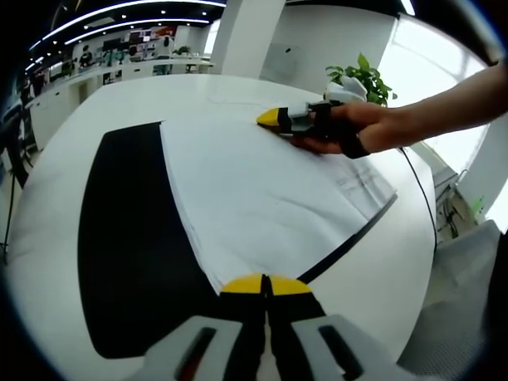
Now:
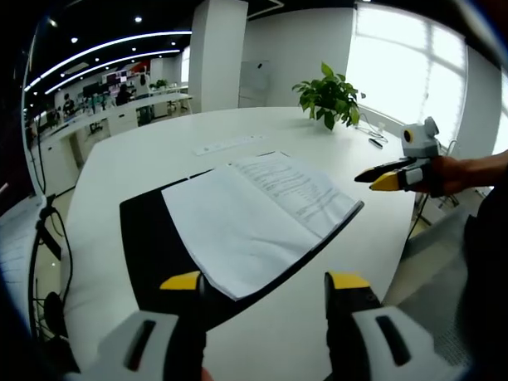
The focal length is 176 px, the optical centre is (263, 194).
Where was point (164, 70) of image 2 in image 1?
[189, 39]
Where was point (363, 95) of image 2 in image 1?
[395, 96]
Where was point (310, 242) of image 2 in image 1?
[357, 221]
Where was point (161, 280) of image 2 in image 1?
[121, 239]
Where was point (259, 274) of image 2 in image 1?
[290, 255]
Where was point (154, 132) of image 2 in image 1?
[167, 82]
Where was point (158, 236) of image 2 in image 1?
[138, 172]
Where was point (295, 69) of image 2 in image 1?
[324, 61]
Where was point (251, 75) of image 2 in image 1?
[277, 57]
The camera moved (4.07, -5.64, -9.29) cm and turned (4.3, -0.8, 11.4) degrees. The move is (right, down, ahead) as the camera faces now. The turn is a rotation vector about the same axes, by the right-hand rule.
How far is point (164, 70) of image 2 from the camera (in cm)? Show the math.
In image 1: (189, 39)
Lens distortion: too large to triangulate
Estimated depth ≈ 493.0 cm
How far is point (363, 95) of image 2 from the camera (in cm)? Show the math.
In image 1: (395, 96)
Lens distortion: too large to triangulate
Estimated depth ≈ 77.1 cm
